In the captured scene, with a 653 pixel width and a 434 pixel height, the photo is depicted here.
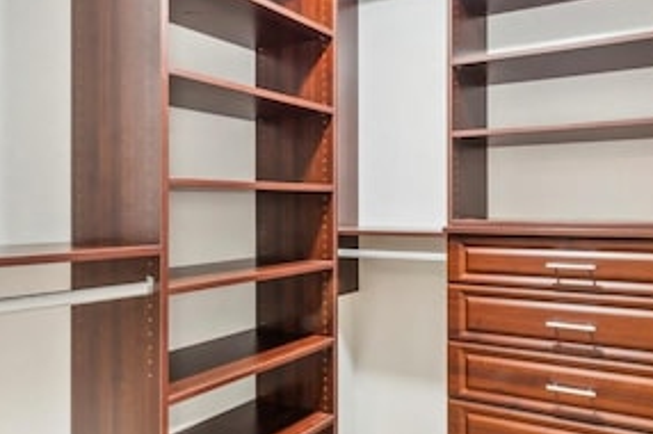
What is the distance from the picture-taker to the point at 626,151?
1.92 m

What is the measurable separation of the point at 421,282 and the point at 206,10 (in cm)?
140

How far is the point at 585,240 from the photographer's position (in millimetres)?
1634

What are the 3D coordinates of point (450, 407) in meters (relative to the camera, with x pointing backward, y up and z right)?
(-1.93, -0.66, 0.45)

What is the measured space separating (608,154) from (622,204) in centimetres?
19

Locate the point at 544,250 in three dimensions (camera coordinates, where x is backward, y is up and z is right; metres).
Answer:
(-1.73, -0.11, 0.71)

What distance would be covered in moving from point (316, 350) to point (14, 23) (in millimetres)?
1216

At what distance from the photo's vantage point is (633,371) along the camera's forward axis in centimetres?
156

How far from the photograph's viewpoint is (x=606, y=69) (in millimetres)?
1944

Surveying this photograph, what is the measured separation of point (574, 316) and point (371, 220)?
1.17 metres

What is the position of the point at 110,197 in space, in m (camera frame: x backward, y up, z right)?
(-1.55, 0.05, -0.51)

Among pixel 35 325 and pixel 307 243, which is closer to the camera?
pixel 35 325

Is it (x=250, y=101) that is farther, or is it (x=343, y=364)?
(x=343, y=364)

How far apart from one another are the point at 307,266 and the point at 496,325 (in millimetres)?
654

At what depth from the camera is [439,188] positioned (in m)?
2.41

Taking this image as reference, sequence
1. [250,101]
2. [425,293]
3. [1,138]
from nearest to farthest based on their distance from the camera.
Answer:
[1,138], [250,101], [425,293]

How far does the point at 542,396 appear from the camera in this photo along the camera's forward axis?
174 centimetres

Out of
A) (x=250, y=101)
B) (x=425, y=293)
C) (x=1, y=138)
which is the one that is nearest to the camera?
(x=1, y=138)

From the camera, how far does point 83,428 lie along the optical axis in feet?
5.45

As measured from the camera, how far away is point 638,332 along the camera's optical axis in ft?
5.07

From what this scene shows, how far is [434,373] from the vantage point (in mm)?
2505

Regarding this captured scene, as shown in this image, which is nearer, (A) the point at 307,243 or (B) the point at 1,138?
(B) the point at 1,138

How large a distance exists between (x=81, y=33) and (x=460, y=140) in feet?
3.97
